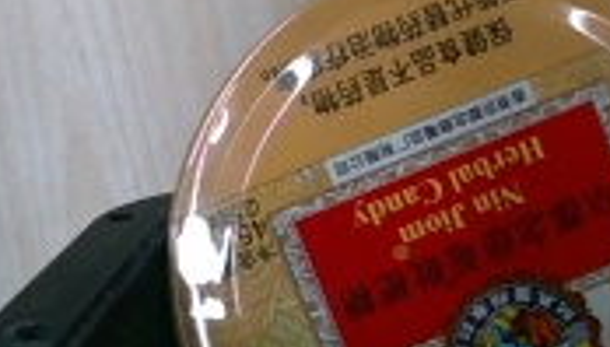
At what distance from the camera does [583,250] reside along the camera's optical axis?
7.9 centimetres

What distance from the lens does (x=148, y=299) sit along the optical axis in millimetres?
84

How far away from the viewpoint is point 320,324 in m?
0.08

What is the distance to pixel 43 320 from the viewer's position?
0.234 ft

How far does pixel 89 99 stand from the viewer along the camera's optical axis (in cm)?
19.1

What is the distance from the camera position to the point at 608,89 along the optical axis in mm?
79

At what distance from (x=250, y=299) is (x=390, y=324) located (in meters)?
0.01

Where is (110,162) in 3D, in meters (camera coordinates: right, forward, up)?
(-0.047, 0.192, 0.003)

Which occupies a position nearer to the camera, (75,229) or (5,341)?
(5,341)

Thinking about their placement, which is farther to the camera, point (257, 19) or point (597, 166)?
point (257, 19)

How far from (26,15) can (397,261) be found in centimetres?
14.1

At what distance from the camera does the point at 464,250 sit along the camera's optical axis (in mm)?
80

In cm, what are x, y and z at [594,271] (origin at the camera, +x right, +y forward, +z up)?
(3.1, 7.9, -1.1)

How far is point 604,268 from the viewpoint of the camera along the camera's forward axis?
0.258 ft

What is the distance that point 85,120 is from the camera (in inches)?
7.55

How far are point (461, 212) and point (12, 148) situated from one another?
142 millimetres

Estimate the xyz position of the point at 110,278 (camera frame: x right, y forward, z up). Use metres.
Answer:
(-0.019, 0.078, -0.011)

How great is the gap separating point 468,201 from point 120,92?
0.13 m

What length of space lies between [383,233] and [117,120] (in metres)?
0.12
